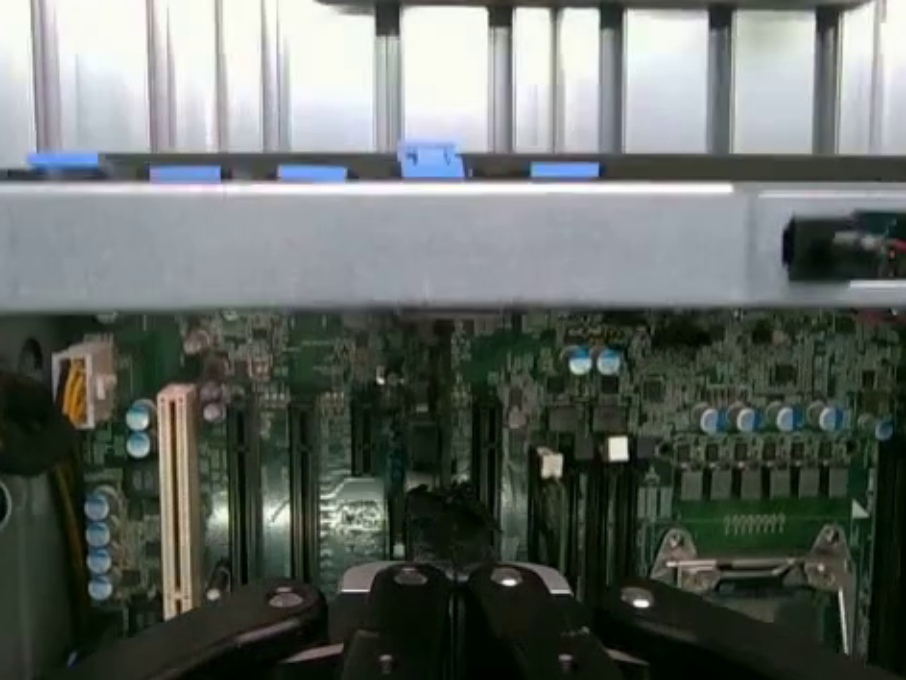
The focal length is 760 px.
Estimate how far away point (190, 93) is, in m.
0.260
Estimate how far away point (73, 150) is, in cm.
25.8
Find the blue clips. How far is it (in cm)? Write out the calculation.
Position in the image: (430, 160)
Edge pixels: (398, 159), (461, 159)
Apparent span = 461 - 398 = 63 px
Actual span ~ 1.2 cm
Distance from the camera = focal length * actual span / apparent span = 760 * 1.2 / 63 = 14.5 cm
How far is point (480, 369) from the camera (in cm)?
25.5
